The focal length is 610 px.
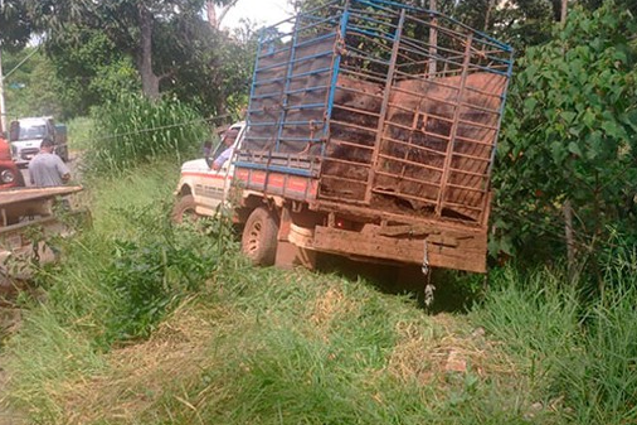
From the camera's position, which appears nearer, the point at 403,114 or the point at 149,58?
the point at 403,114

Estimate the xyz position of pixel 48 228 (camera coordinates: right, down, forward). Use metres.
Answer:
(-2.80, 0.17, 6.43)

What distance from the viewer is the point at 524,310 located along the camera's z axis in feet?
14.7

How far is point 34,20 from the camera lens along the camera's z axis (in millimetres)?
16592

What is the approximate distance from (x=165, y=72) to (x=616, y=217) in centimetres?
1659

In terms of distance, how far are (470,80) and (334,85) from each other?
4.55 ft

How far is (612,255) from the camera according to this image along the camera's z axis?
492 centimetres

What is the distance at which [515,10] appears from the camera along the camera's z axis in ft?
37.8

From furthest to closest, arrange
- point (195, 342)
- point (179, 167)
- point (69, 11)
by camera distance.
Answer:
1. point (69, 11)
2. point (179, 167)
3. point (195, 342)

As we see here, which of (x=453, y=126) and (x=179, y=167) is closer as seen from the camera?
(x=453, y=126)

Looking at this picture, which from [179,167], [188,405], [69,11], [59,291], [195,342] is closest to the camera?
[188,405]

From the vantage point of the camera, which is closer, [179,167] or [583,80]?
[583,80]

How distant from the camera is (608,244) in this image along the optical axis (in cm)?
490

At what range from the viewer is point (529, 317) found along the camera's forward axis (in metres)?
4.39

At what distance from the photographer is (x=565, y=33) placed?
477cm

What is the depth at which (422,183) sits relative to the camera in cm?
529

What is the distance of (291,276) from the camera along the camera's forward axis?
209 inches

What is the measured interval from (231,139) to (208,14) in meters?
14.0

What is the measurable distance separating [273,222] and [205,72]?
568 inches

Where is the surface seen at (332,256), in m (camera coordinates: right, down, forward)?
(0.14, 0.41, 5.73)

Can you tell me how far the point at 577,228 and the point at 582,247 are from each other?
2.17 feet

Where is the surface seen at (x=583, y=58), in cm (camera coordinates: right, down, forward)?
(198, -115, 447)

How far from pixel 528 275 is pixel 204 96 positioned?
16000mm
